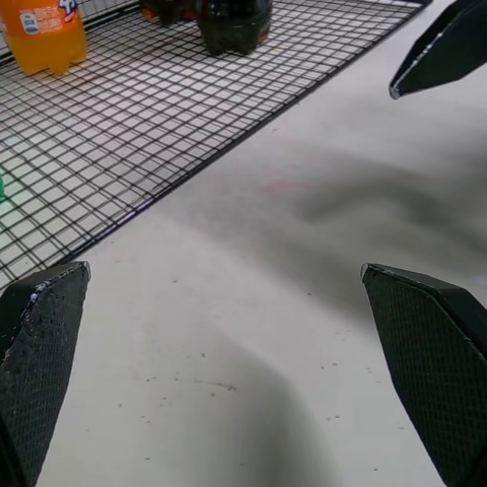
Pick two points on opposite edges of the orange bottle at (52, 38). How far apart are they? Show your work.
Actual size ~ 6.3 cm
Edge pixels: (5, 38), (85, 38)
Apparent size = 85 - 5 = 80 px
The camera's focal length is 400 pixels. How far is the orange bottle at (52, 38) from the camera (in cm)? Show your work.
Depth = focal length * actual size / apparent size = 400 * 6.3 / 80 = 31.5 cm
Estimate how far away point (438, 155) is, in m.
0.204
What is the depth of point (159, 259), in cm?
17.7
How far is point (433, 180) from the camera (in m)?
0.192
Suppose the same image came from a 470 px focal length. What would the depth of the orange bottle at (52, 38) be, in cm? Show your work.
Depth = focal length * actual size / apparent size = 470 * 6.3 / 80 = 37.0 cm
